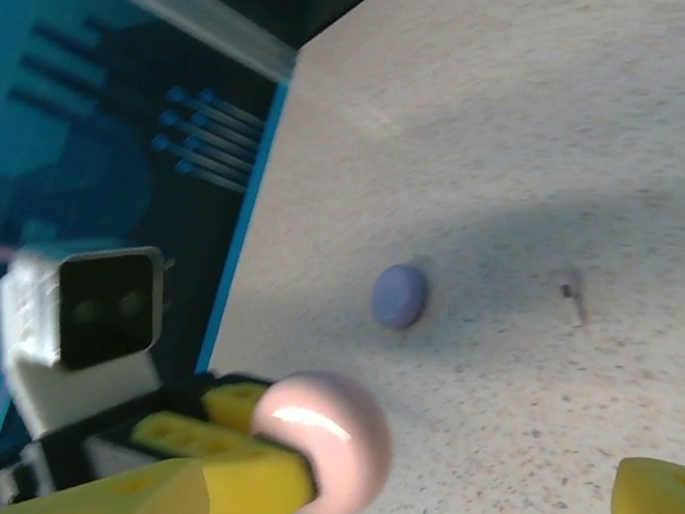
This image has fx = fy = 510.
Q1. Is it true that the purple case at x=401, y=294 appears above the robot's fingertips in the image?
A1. yes

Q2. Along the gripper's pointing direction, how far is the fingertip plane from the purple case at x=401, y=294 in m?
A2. 0.265

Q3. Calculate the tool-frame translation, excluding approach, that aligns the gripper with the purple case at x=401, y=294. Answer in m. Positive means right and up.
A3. -0.003, -0.090

